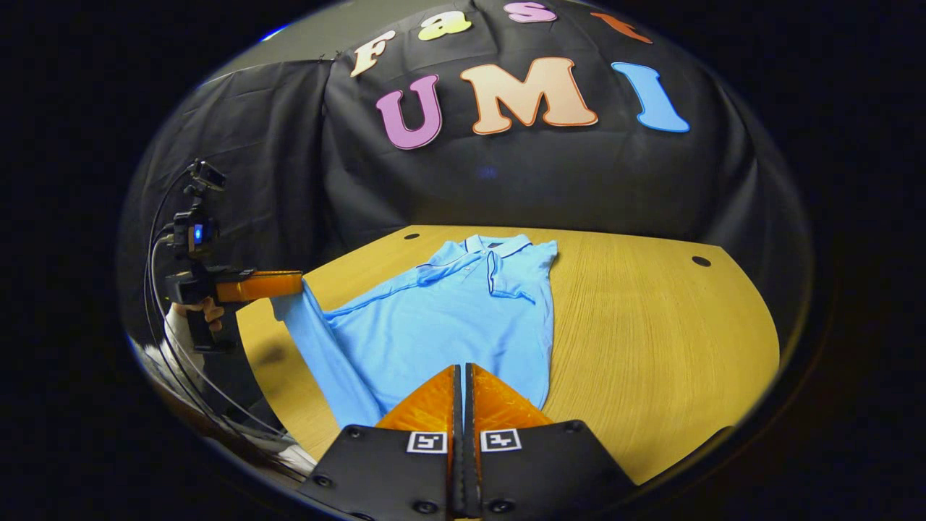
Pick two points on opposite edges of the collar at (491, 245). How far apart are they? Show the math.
True size ≈ 15.1 cm
Edge pixels: (464, 246), (526, 245)
Size in the image = √((526 - 464)² + (246 - 245)²) = 62 px
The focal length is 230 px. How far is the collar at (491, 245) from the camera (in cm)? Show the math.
Distance from the camera = focal length × true size / size in the image = 230 × 15.1 / 62 = 56.0 cm
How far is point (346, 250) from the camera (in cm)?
101.0
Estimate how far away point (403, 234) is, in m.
0.778
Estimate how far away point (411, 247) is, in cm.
63.1
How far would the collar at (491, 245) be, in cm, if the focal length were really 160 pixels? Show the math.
Distance from the camera = focal length × true size / size in the image = 160 × 15.1 / 62 = 39.0 cm
